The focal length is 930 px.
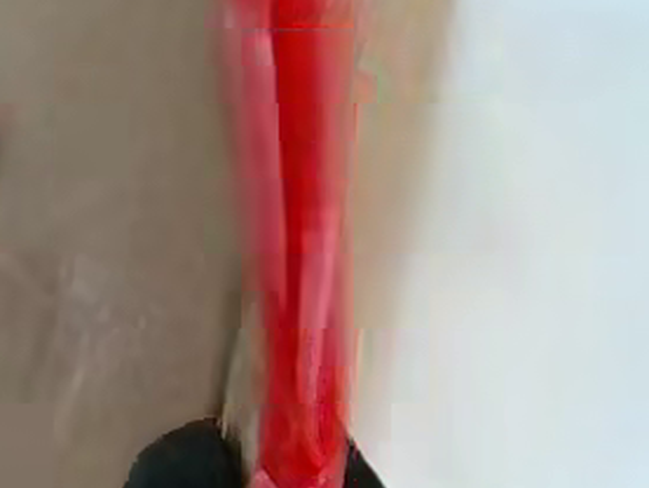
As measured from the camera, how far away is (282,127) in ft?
0.223

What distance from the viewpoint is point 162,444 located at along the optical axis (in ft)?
0.247

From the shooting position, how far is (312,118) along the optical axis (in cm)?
6.8

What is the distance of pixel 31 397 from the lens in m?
0.106

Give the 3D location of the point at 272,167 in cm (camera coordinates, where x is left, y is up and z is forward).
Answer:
(0.4, 0.5, 6.8)

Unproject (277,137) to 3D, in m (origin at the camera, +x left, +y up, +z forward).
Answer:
(0.004, 0.008, 0.068)

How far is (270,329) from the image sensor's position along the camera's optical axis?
67 millimetres

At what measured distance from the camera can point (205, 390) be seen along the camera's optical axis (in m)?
0.090

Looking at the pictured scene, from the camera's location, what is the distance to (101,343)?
0.104 metres

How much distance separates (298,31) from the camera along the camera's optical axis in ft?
0.228

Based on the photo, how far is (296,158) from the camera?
6.7cm

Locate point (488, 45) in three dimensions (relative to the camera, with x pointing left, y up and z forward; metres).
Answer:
(-0.036, 0.044, 0.223)
